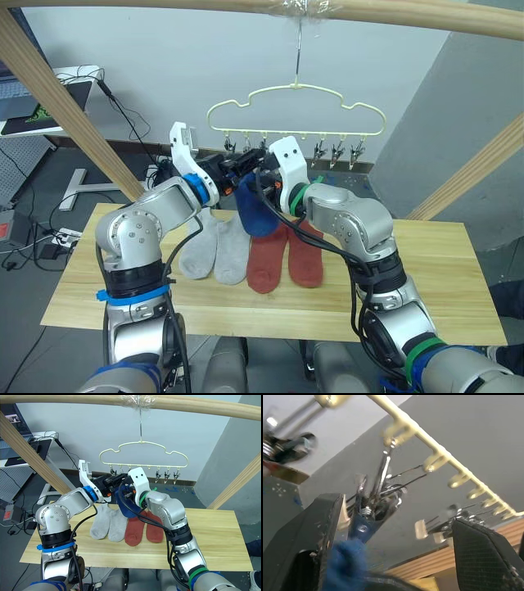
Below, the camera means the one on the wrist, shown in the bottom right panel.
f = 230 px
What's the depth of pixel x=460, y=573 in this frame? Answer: I'd say 9.4 centimetres.
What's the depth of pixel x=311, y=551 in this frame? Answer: I'd say 6.3 centimetres.
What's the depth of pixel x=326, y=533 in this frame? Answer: I'd say 6.9 centimetres.
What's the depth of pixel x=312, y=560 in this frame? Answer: I'd say 6.4 centimetres.
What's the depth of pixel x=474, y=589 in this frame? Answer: I'd say 8.1 centimetres.
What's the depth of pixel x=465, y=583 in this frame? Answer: I'd say 8.7 centimetres.
